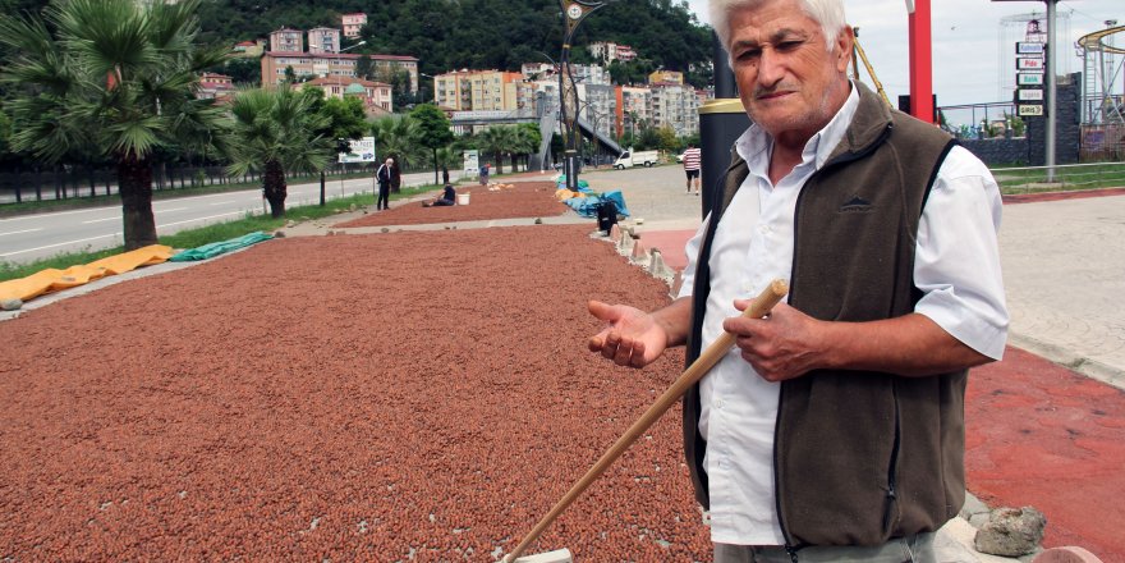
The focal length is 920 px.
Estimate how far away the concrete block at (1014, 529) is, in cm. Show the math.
Endpoints: (976, 532), (1044, 532)
True size ≈ 24.3 cm
Size in pixels = 1044 - 976 = 68 px
Distance from the camera = focal length × true size / size in pixels = 920 × 24.3 / 68 = 328.8 cm
